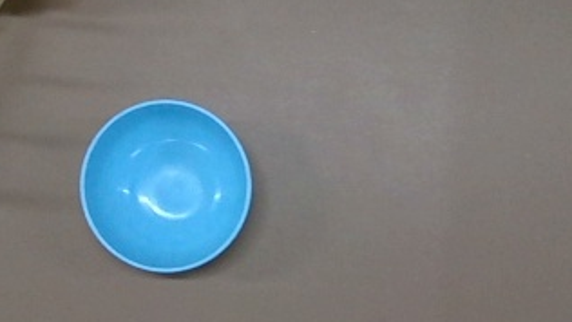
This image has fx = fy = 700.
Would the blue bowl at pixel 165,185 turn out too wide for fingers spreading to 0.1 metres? Yes.
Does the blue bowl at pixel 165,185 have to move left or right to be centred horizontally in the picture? Right.
